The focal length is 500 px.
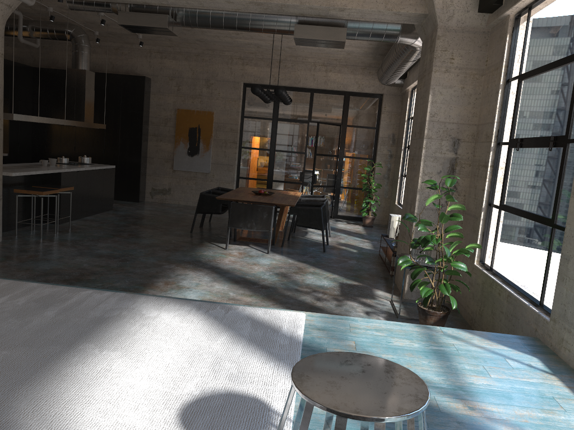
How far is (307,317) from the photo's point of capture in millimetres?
3620

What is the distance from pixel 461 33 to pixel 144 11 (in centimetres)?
410

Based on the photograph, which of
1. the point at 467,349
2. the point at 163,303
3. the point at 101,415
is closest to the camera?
the point at 101,415

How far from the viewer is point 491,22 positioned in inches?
208

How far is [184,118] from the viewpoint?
12.2 meters

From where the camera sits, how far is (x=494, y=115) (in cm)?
505

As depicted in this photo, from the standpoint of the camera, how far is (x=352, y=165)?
40.2 feet

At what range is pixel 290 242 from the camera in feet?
28.8

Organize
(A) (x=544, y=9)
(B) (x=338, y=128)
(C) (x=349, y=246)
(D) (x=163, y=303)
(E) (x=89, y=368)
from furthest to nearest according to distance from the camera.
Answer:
(B) (x=338, y=128)
(C) (x=349, y=246)
(A) (x=544, y=9)
(D) (x=163, y=303)
(E) (x=89, y=368)

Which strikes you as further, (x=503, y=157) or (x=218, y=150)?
(x=218, y=150)

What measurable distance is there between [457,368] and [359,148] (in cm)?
962

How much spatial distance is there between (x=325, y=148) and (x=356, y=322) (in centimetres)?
868

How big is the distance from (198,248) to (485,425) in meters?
5.82

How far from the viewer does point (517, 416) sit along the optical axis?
2452mm

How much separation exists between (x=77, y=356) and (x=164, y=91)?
34.1 ft

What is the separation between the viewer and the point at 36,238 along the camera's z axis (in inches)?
290

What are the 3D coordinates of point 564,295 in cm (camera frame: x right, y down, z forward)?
(184, 54, 331)

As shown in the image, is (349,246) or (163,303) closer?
(163,303)

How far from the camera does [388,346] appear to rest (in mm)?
3195

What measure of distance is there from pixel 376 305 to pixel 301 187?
7.10m

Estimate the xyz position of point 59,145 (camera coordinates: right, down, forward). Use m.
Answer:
(-5.54, -1.70, 12.11)

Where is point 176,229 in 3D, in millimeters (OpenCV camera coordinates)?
(-2010, 270, 9025)

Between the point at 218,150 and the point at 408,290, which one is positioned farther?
the point at 218,150
